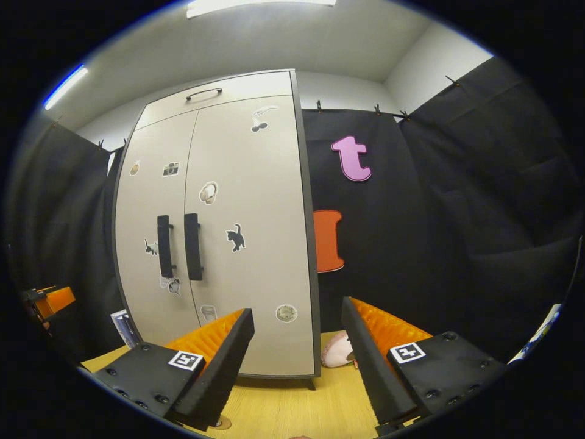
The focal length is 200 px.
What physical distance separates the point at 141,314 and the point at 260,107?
2.298 feet

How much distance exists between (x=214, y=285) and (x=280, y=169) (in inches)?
11.90

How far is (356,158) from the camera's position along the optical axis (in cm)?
89.9

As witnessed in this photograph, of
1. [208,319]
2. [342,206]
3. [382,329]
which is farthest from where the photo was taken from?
[342,206]

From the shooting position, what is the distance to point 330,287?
878 millimetres

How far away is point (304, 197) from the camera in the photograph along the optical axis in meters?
0.373

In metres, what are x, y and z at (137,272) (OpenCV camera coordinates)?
(-0.400, 0.153, 0.367)

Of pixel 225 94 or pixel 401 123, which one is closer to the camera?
pixel 225 94

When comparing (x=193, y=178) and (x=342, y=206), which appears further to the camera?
(x=342, y=206)

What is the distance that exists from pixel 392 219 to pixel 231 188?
78.5 cm

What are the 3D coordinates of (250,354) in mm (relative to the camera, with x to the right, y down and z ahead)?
(-101, 364, 352)

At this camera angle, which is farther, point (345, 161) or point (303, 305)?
point (345, 161)

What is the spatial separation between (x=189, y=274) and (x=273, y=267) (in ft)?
0.556

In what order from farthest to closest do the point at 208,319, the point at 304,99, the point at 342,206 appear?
the point at 304,99 → the point at 342,206 → the point at 208,319

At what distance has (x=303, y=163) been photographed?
14.94 inches

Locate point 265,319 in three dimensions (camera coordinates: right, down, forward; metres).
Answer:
(-0.055, 0.236, 0.356)

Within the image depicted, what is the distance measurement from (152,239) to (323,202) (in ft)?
2.373

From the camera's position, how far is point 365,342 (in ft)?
0.259

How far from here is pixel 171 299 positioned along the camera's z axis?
14.21 inches

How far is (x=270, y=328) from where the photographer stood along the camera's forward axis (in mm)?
355

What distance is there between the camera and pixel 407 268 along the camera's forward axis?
2.735 feet

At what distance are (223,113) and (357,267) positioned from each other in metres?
0.876

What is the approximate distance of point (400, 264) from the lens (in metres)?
0.842
